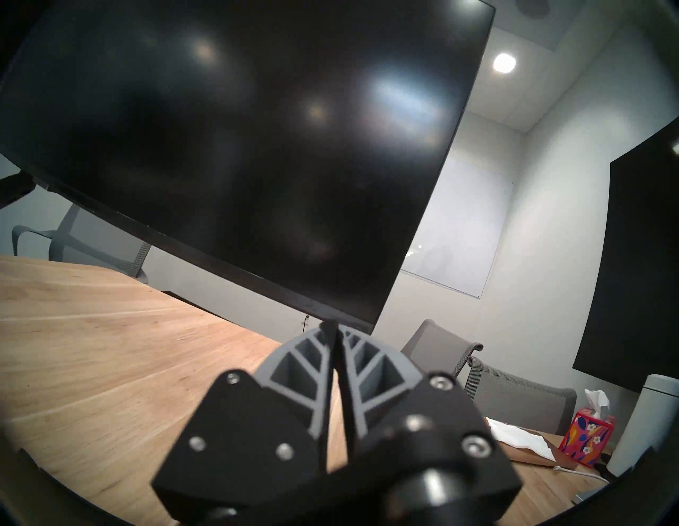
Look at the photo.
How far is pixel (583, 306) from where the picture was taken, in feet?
3.7
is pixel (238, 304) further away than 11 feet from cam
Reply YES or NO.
NO.
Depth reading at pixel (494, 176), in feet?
8.3
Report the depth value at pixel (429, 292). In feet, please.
8.0
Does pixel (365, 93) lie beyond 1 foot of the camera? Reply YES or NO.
NO.
